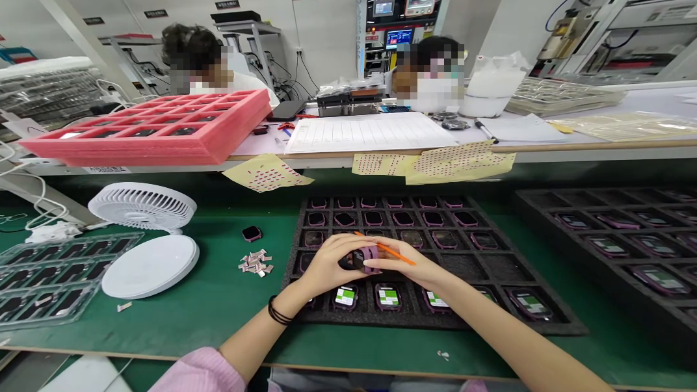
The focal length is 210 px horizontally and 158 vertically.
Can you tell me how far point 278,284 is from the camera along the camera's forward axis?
0.40 m

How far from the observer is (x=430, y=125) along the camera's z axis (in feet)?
1.45

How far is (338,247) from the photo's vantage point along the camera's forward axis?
326 millimetres

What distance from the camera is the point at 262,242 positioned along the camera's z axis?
0.48m

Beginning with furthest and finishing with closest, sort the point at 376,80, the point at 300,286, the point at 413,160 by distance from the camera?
the point at 376,80 → the point at 413,160 → the point at 300,286

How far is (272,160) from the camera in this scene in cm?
37.5

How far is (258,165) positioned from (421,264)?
0.35 meters

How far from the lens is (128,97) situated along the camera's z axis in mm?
513

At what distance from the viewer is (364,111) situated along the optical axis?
602mm

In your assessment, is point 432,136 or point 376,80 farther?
point 376,80

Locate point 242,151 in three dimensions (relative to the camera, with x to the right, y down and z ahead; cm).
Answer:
(-21.0, -11.8, 38.0)

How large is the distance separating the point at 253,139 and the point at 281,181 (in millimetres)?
135

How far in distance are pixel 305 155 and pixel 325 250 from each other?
0.22 metres

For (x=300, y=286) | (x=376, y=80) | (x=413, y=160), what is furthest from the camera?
(x=376, y=80)

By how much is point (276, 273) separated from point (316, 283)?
0.477 ft

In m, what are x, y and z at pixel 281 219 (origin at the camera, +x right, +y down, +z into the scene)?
(-0.176, 0.081, 0.533)

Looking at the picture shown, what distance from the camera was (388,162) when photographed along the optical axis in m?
0.40

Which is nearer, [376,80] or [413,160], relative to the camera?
[413,160]

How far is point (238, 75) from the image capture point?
0.92 meters

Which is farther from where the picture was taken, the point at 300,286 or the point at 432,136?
the point at 432,136

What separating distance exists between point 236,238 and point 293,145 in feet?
1.08

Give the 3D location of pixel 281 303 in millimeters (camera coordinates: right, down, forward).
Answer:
(-97, 203, 305)

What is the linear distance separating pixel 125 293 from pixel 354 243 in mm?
444
